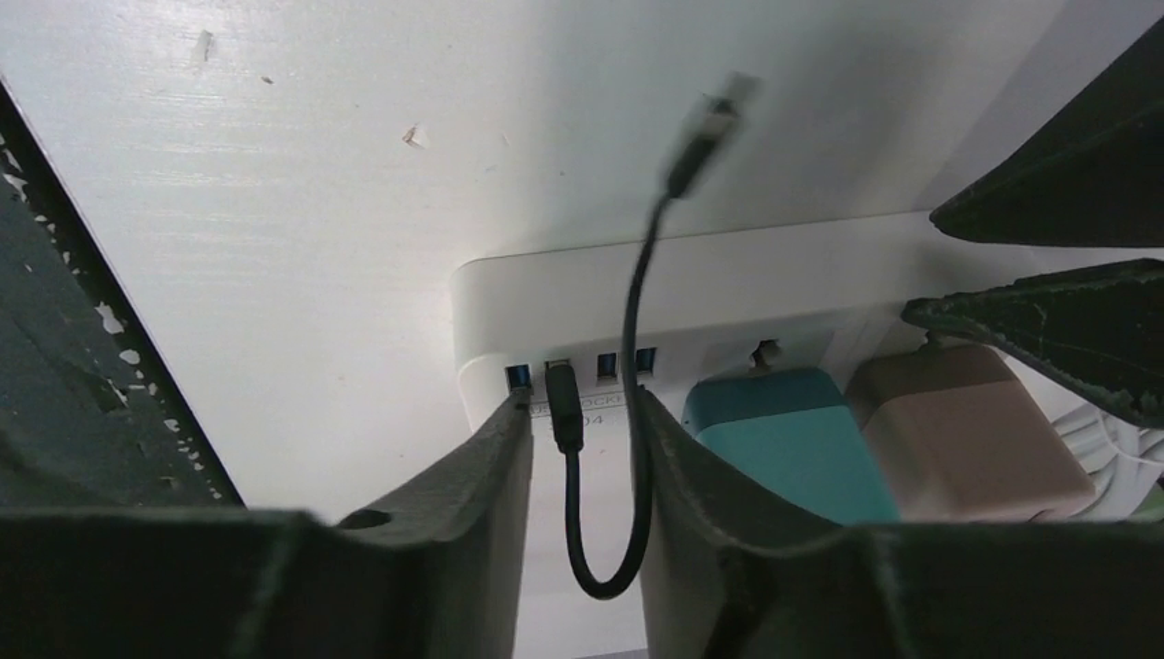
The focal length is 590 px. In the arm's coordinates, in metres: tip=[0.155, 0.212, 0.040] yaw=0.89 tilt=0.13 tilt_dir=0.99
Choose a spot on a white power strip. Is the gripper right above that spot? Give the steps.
White power strip: at (806, 287)
Spot straight below the gripper: (580, 396)
Offset right in the picture ~ 0.058 m
Offset up in the picture ~ 0.021 m
Picture right, in the arm's axes = (cos(yaw), sin(yaw)) = (cos(0.89), sin(0.89)) = (0.629, 0.777)
Picture up, in the arm's axes = (-sin(yaw), cos(yaw)) = (-0.777, 0.629)
Move = offset right * picture right + offset up * picture up = 0.058 * (0.629, 0.777) + 0.021 * (-0.777, 0.629) = (0.020, 0.058) m
New position = tip + move = (0.155, 0.212) + (0.020, 0.058) = (0.175, 0.270) m
Distance to move = sqrt(0.020**2 + 0.058**2) = 0.061 m
Lined up (within 0.02 m)? 0.061 >= 0.02, so no
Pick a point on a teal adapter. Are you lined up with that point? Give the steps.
Teal adapter: at (769, 419)
Spot straight below the gripper: (580, 396)
Offset right in the picture ~ 0.045 m
Offset up in the picture ~ -0.001 m
Picture right, in the arm's axes = (cos(yaw), sin(yaw)) = (cos(0.89), sin(0.89)) = (0.629, 0.777)
Picture up, in the arm's axes = (-sin(yaw), cos(yaw)) = (-0.777, 0.629)
Move = offset right * picture right + offset up * picture up = 0.045 * (0.629, 0.777) + (-0.001) * (-0.777, 0.629) = (0.029, 0.034) m
New position = tip + move = (0.155, 0.212) + (0.029, 0.034) = (0.184, 0.246) m
Distance to move = sqrt(0.029**2 + 0.034**2) = 0.045 m
Lined up (within 0.02 m)? 0.045 >= 0.02, so no
